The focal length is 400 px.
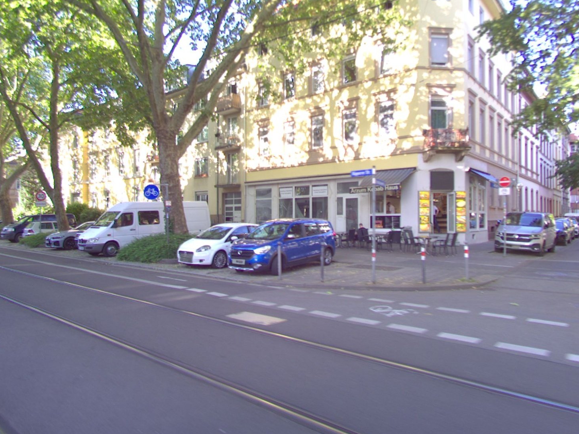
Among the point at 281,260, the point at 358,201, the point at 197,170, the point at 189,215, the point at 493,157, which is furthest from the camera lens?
the point at 197,170

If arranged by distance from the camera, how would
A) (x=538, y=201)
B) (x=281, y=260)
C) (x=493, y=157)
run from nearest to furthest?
(x=281, y=260), (x=493, y=157), (x=538, y=201)

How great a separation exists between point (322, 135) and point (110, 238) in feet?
45.9

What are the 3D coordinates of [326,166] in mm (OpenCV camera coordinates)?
(2329, -3054, 24865)

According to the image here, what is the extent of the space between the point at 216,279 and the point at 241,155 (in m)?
19.2

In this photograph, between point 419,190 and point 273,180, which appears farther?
point 273,180

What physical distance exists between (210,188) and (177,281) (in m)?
21.4

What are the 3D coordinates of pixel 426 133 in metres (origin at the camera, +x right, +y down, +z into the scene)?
(7.17, -4.24, 20.88)

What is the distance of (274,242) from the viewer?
1228 centimetres

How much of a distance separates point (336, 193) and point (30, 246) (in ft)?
60.8

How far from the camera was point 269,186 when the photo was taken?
27.7 metres

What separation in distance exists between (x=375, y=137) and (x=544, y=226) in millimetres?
9395

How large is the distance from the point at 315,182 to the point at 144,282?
1578 cm

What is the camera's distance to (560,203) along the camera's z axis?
5594cm

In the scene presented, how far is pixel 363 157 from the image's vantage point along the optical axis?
2328 centimetres

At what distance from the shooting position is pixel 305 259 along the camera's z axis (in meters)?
13.0

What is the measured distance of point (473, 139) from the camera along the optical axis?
23.2 m

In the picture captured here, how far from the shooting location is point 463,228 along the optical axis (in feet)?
70.1

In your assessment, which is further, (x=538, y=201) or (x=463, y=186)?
(x=538, y=201)

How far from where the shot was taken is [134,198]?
4011 cm

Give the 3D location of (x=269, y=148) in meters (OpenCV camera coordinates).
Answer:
(-1.47, -4.72, 28.10)

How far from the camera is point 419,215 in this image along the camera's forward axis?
2121cm

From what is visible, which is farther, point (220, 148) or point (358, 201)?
point (220, 148)
